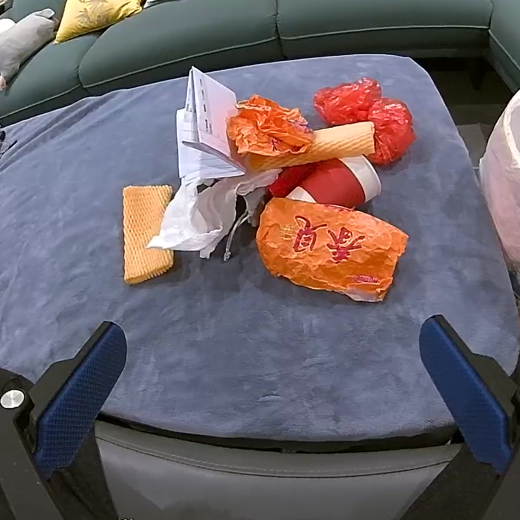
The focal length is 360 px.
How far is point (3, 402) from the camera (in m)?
0.06
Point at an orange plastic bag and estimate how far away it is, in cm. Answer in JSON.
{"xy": [334, 248], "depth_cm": 33.2}
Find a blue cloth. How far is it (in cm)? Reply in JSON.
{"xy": [234, 351], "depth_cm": 33.1}
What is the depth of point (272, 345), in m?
0.33
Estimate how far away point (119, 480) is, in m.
0.26
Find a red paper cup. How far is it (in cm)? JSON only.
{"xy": [348, 182], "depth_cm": 36.0}
